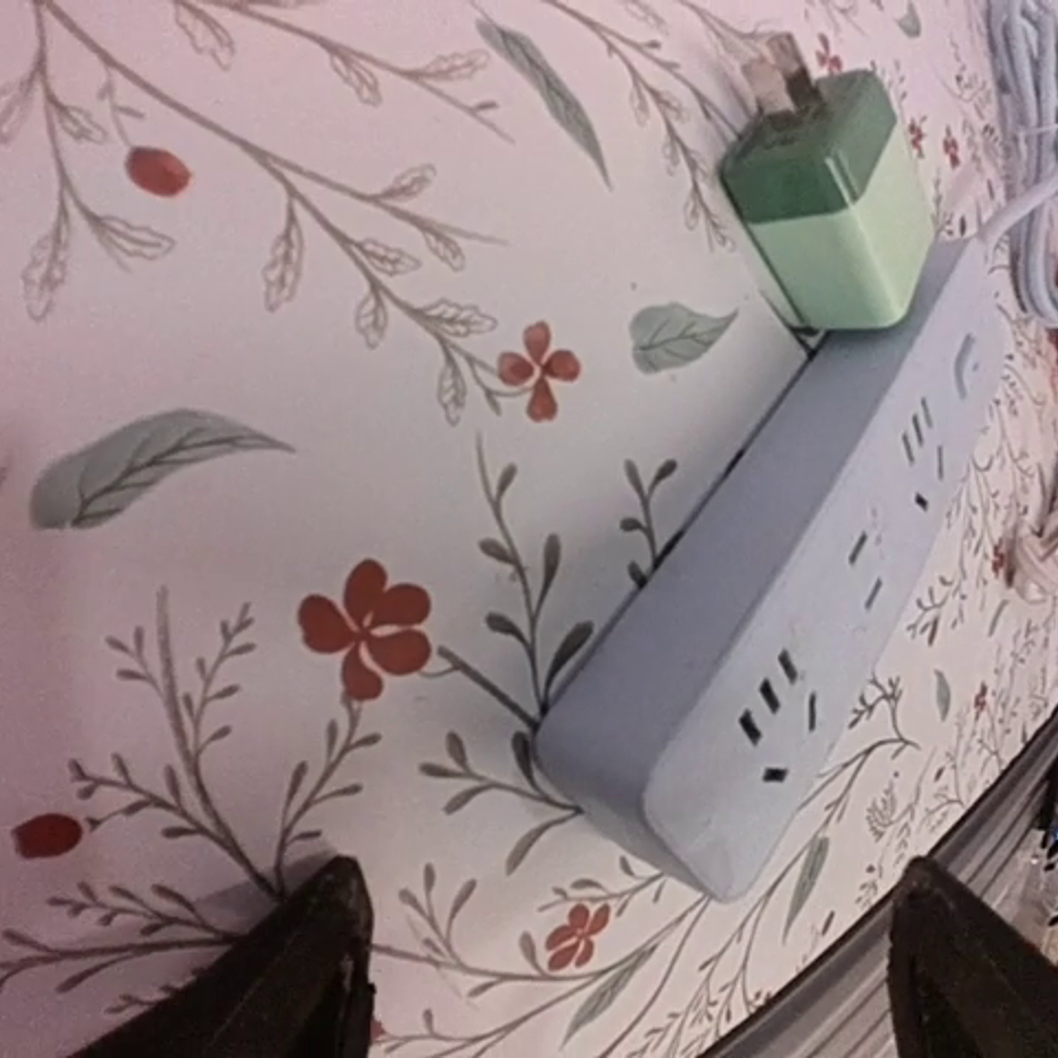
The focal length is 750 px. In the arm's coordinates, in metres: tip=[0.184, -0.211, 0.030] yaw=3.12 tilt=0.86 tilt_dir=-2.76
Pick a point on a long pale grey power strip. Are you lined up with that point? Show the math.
Long pale grey power strip: at (697, 726)
Going straight down, the gripper lands at: (495, 828)
Offset right in the image ≈ 0.017 m
Offset up in the image ≈ 0.021 m
Image right, in the arm's axes = (cos(yaw), sin(yaw)) = (cos(3.12), sin(3.12)) = (-1.000, 0.022)
Image up, in the arm's axes = (-sin(yaw), cos(yaw)) = (-0.022, -1.000)
Move = offset right * image right + offset up * image up = 0.017 * (-1.000, 0.022) + 0.021 * (-0.022, -1.000) = (-0.017, -0.021) m
Goal = tip + move = (0.184, -0.211) + (-0.017, -0.021) = (0.167, -0.232) m
Length of the move = sqrt((-0.017)^2 + (-0.021)^2) = 0.027 m
Lined up (within 0.02 m)? 0.027 >= 0.02, so no
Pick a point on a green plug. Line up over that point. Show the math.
Green plug: at (821, 181)
Going straight down, the gripper lands at: (495, 828)
Offset right in the image ≈ 0.060 m
Offset up in the image ≈ 0.110 m
Image right, in the arm's axes = (cos(yaw), sin(yaw)) = (cos(3.12), sin(3.12)) = (-1.000, 0.022)
Image up, in the arm's axes = (-sin(yaw), cos(yaw)) = (-0.022, -1.000)
Move = offset right * image right + offset up * image up = 0.060 * (-1.000, 0.022) + 0.110 * (-0.022, -1.000) = (-0.062, -0.109) m
Goal = tip + move = (0.184, -0.211) + (-0.062, -0.109) = (0.122, -0.320) m
Length of the move = sqrt((-0.062)^2 + (-0.109)^2) = 0.125 m
Lined up before the move (within 0.02 m)? 0.125 >= 0.02, so no
